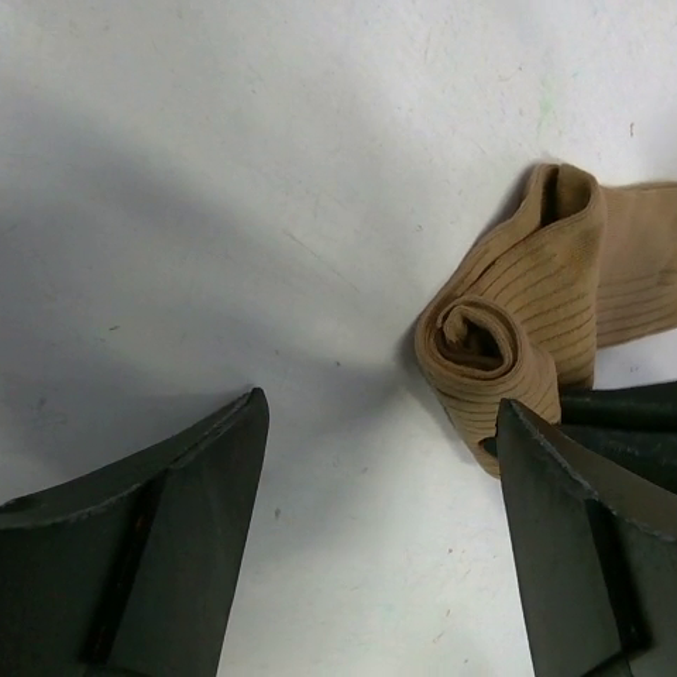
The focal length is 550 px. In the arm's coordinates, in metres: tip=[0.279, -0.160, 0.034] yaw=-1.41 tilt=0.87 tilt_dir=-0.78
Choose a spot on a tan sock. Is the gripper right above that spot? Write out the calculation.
Tan sock: at (509, 327)
Going straight down, the gripper lands at: (325, 375)
Offset right in the picture ~ 0.052 m
Offset up in the picture ~ 0.010 m
Picture right, in the arm's axes = (cos(yaw), sin(yaw)) = (cos(-1.41), sin(-1.41)) = (0.160, -0.987)
Picture up, in the arm's axes = (-sin(yaw), cos(yaw)) = (0.987, 0.160)
Move = offset right * picture right + offset up * picture up = 0.052 * (0.160, -0.987) + 0.010 * (0.987, 0.160) = (0.018, -0.050) m
New position = tip + move = (0.279, -0.160) + (0.018, -0.050) = (0.297, -0.210) m
Distance to move = sqrt(0.018**2 + (-0.050)**2) = 0.053 m
Lined up (within 0.02 m)? 0.053 >= 0.02, so no
